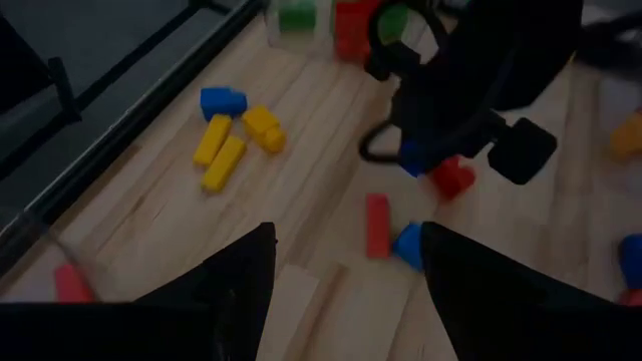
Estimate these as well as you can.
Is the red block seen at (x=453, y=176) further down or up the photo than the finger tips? Up
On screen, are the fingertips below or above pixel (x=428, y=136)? Below
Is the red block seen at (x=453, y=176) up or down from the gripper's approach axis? Down
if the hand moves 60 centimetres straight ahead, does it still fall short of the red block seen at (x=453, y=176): No
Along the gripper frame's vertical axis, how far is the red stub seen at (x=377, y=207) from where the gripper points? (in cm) 10.1 centimetres down
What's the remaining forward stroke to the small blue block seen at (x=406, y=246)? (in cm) 20.6 centimetres
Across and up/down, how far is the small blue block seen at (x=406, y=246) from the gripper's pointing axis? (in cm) 7.8 centimetres right, 12.5 centimetres down
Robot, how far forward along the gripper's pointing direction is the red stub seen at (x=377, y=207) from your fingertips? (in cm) 25.4 centimetres
